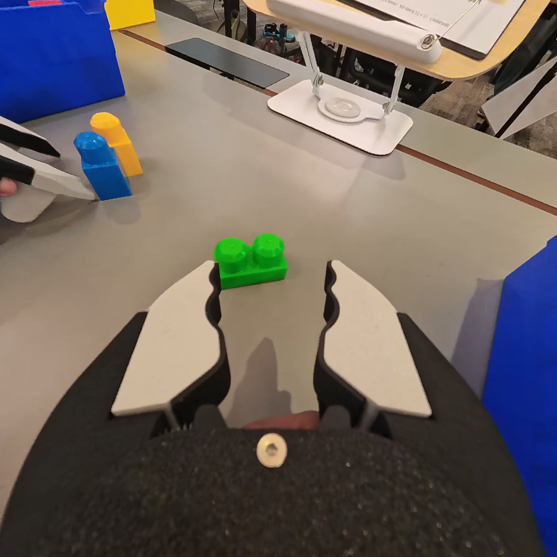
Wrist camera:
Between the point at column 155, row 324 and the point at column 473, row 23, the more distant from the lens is the point at column 473, row 23.
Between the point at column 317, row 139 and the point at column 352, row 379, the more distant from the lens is the point at column 317, row 139.
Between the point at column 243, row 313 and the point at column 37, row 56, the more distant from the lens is the point at column 37, row 56.
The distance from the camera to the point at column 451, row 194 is fourteen inches.
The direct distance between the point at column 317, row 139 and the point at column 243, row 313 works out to twelve inches.
